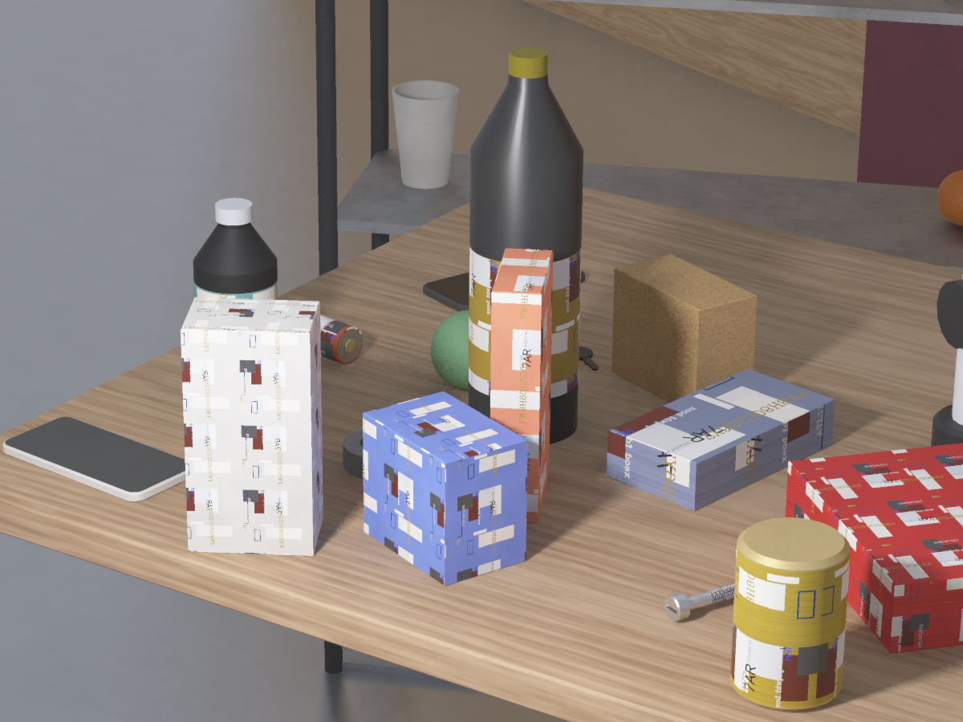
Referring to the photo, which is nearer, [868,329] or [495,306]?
[495,306]

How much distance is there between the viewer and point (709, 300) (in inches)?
91.13

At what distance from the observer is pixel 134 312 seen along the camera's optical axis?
4531 millimetres

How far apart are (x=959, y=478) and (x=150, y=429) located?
64.7cm

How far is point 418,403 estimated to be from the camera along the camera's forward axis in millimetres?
2109

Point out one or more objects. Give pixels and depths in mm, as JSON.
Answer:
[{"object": "box", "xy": [253, 426], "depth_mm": 2056}, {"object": "bottle", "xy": [528, 216], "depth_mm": 2201}]

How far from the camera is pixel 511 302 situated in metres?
2.08

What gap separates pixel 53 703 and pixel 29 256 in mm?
1509

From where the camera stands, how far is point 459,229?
8.983ft

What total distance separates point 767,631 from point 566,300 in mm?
452

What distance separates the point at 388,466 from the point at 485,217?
242 millimetres

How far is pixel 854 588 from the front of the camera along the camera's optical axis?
2018 mm

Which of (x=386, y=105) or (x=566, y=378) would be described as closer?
(x=566, y=378)

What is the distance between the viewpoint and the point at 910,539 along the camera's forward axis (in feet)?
6.59

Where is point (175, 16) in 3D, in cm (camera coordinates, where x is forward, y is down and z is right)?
(609.3, -73.1, -64.9)

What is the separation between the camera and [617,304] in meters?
2.39

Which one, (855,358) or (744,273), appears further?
(744,273)

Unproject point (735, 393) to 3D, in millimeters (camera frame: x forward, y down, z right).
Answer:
(2275, 26, 201)
